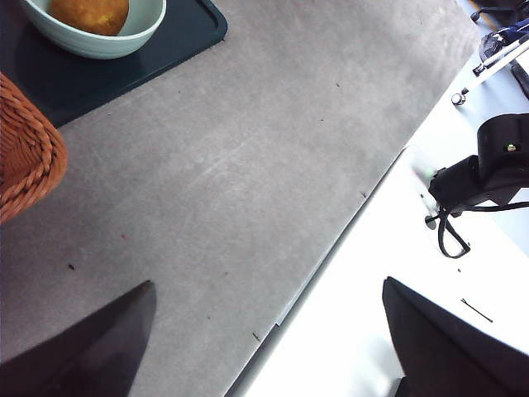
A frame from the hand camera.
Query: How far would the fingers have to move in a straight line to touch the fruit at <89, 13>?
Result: 0.302 metres
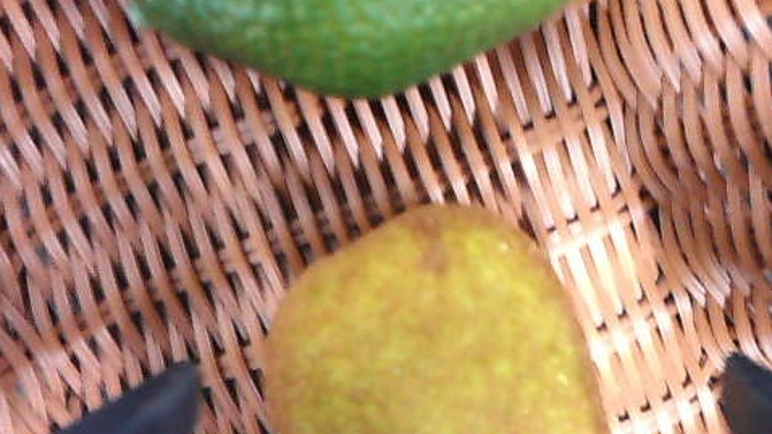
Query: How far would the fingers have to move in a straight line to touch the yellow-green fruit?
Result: 0.011 metres
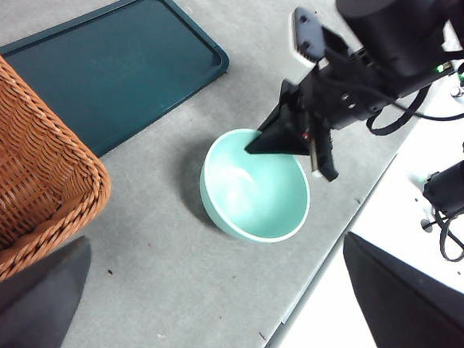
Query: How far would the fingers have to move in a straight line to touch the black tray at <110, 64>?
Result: 0.366 metres
